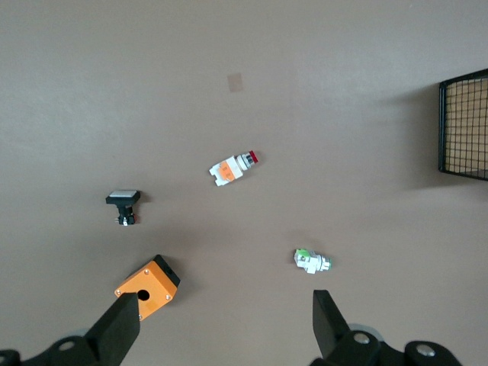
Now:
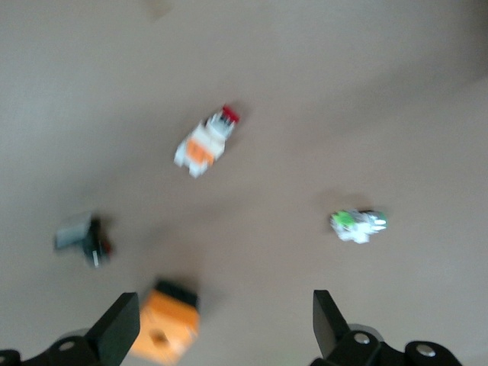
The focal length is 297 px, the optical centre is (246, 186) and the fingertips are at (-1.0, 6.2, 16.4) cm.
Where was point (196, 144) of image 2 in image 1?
[227, 166]
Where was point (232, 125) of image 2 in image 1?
[252, 163]
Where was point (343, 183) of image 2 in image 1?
[310, 229]
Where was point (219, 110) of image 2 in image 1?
[247, 152]
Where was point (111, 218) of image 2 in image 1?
[148, 198]
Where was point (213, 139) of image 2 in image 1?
[238, 167]
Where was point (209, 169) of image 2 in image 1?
[228, 184]
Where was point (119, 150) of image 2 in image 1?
[176, 154]
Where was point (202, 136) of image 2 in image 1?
[232, 162]
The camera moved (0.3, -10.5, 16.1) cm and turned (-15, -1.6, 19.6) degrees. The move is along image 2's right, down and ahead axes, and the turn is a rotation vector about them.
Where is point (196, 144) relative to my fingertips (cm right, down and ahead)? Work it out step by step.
In image 1: (227, 166)
Lens distortion: small
With the camera's turn undone = (227, 166) rotated by (15, 1.6, -19.6) degrees = (215, 93)
Parallax in y = 93 - 144 = -51 px
Pixels from centre = 93 - 186 = -93 px
Depth = (focal length * move down - pixels from centre * move ahead) / parallax = (297 * (-10.5) - (-93) * 16.1) / (-51) = (-3118.5 - (-1497.3)) / (-51) = -1621.2 / (-51) = 31.8 cm
Right of the camera = (x - centre x) * depth / focal length = (196 - 246) * 31.8 / 297 = -5.4 cm
Down from the camera = (y - centre y) * depth / focal length = (144 - 186) * 31.8 / 297 = -4.5 cm
Offset = (right, down, depth) - fingertips = (-5.4, -4.5, 31.8) - (-1.0, 6.2, 16.4) = (-4.4, -10.7, 15.4) cm
If I closed now, would that point be between the fingertips? no
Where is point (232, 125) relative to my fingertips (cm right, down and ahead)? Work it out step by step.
In image 1: (252, 163)
Lens distortion: small
With the camera's turn undone = (252, 163) rotated by (15, 1.6, -19.6) degrees = (238, 81)
Parallax in y = 81 - 125 = -44 px
Pixels from centre = 81 - 186 = -105 px
Depth = (focal length * move down - pixels from centre * move ahead) / parallax = (297 * (-10.5) - (-105) * 16.1) / (-44) = (-3118.5 - (-1690.5)) / (-44) = -1428 / (-44) = 32.5 cm
Right of the camera = (x - centre x) * depth / focal length = (232 - 246) * 32.5 / 297 = -1.5 cm
Down from the camera = (y - centre y) * depth / focal length = (125 - 186) * 32.5 / 297 = -6.7 cm
Offset = (right, down, depth) - fingertips = (-1.5, -6.7, 32.5) - (-1.0, 6.2, 16.4) = (-0.5, -12.9, 16.1) cm
If I closed now, would that point be between the fingertips? no
